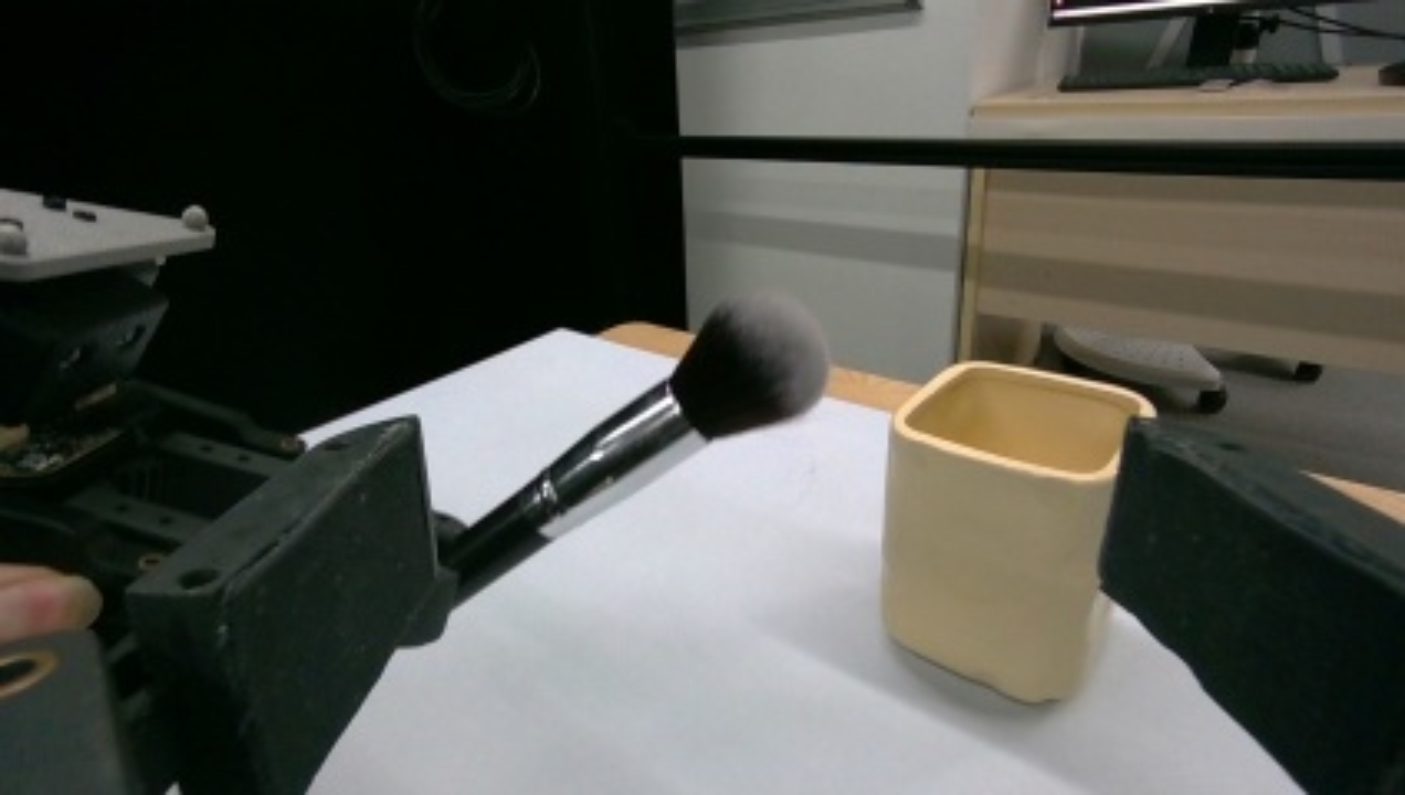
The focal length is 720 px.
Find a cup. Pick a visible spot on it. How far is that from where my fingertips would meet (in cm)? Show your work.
Where the fingertips would meet: pixel (757, 438), depth ~ 11.2 cm
Cup: pixel (1002, 525), depth ~ 25.3 cm
Ahead = object depth - fingertip depth = 25.3 - 11.2 = 14.1 cm
Right of the fingertips ~ 9.7 cm
Down from the fingertips ~ 3.9 cm
Straight-line distance = sqrt(ahead**2 + right**2 + down**2) = sqrt(14.1**2 + 9.7**2 + 3.9**2) = 17.6 cm
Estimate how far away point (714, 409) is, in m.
0.18
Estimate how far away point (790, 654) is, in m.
0.32
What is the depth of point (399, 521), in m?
0.08
